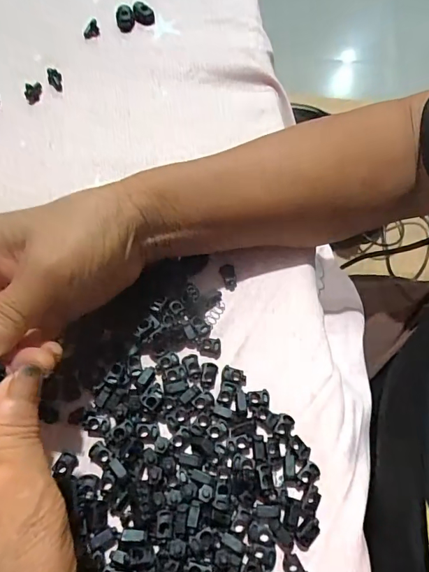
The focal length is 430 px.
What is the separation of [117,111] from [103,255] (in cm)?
20.2

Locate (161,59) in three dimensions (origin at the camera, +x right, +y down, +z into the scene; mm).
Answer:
(-48, -208, 394)

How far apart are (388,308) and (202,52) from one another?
0.292m

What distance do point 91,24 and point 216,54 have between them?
0.120 m

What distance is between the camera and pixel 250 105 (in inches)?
14.73

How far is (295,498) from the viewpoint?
248 mm

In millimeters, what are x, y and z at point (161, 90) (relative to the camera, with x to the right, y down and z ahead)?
(-47, -173, 379)

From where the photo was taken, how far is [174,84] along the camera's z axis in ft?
1.253

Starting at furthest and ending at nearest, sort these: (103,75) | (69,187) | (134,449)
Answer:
(103,75), (69,187), (134,449)

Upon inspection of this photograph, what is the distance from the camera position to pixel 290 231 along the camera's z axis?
295mm

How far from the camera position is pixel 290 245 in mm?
307

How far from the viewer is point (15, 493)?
15.9cm

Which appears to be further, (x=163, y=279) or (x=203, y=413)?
(x=163, y=279)

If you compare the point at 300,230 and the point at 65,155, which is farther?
the point at 65,155

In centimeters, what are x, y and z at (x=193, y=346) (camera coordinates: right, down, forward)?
(-1.4, 4.0, 28.3)

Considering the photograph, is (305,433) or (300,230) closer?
(305,433)

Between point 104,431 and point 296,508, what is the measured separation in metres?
0.120

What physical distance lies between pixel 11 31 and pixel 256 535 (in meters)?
0.452

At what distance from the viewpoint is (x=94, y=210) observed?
0.228 meters

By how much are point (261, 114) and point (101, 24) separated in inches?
7.25

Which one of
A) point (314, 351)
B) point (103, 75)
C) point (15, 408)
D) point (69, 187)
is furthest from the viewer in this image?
point (103, 75)

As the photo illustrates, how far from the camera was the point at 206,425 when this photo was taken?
0.863ft

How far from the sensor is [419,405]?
0.902 feet
